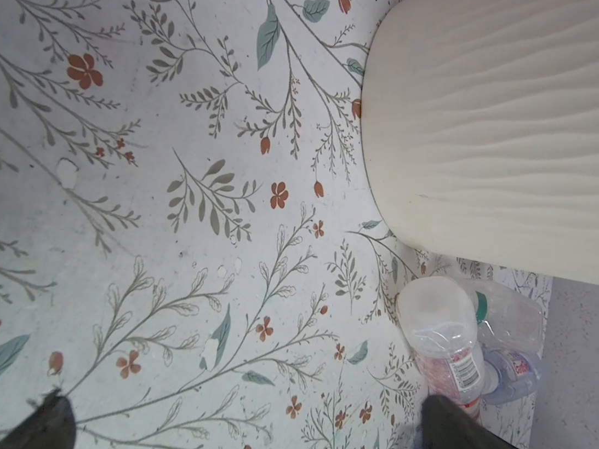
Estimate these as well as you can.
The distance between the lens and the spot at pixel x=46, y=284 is 14.2 centimeters.
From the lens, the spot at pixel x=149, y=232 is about 17.3 centimeters away.
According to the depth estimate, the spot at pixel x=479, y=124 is 23.5 centimeters from the camera.
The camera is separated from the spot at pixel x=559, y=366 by 77.0 centimeters.
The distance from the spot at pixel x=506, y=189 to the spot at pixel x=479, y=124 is 4.0 centimeters.
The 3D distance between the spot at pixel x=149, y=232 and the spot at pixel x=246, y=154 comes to 7.2 centimeters.
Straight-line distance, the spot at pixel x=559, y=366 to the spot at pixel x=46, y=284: 88.3 centimeters.
